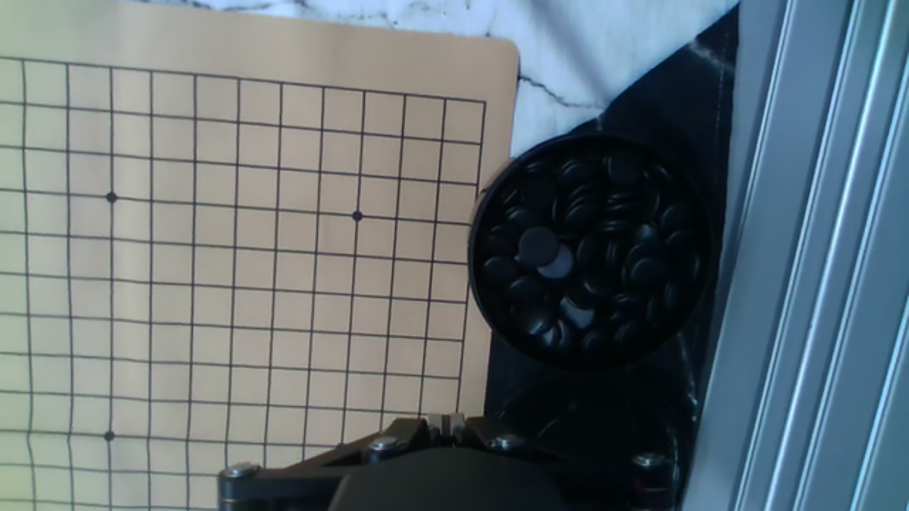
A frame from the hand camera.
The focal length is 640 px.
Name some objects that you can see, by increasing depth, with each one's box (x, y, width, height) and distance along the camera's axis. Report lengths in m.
- black go stone: [560, 159, 38, 30]; 0.330 m
- black go stone: [520, 173, 38, 40]; 0.333 m
- black go stone: [606, 150, 39, 36]; 0.334 m
- black go stone: [506, 206, 38, 25]; 0.334 m
- black go stone: [483, 226, 35, 31]; 0.335 m
- black go stone: [483, 256, 37, 31]; 0.336 m
- black go stone: [660, 203, 35, 30]; 0.336 m
- black go stone: [518, 227, 42, 40]; 0.337 m
- black round bowl: [469, 133, 245, 237]; 0.339 m
- black go stone: [575, 233, 29, 35]; 0.339 m
- black go stone: [628, 257, 40, 33]; 0.341 m
- black go stone: [508, 275, 37, 30]; 0.342 m
- black go stone: [614, 318, 29, 31]; 0.346 m
- black go stone: [581, 326, 31, 30]; 0.348 m
- black go stone: [514, 304, 43, 32]; 0.348 m

